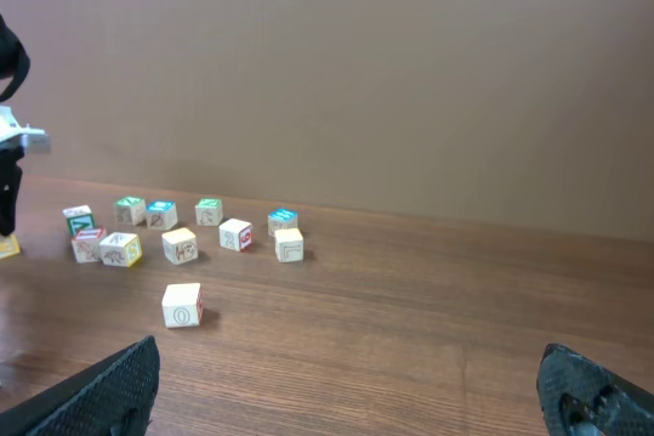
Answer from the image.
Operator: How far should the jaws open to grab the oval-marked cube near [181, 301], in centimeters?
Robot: 3.4 cm
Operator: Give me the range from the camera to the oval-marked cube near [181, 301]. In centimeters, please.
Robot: 35.9 cm
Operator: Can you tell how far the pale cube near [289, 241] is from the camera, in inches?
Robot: 18.9 in
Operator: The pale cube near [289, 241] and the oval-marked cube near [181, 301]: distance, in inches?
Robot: 6.0 in
